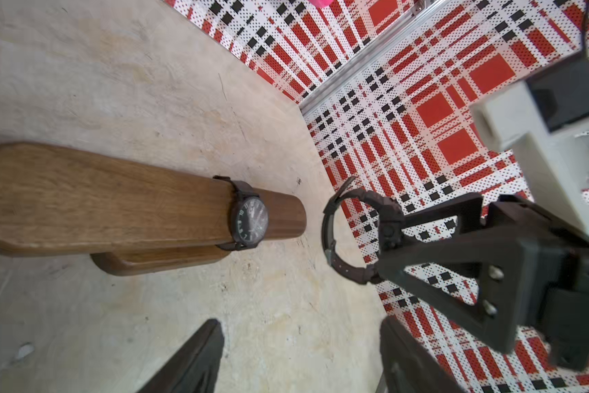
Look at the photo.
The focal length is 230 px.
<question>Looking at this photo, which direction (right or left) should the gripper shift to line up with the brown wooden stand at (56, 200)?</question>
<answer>left</answer>
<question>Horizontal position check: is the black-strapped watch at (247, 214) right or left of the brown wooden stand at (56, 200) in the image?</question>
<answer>right</answer>
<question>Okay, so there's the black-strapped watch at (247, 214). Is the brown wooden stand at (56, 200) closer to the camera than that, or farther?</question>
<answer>closer</answer>
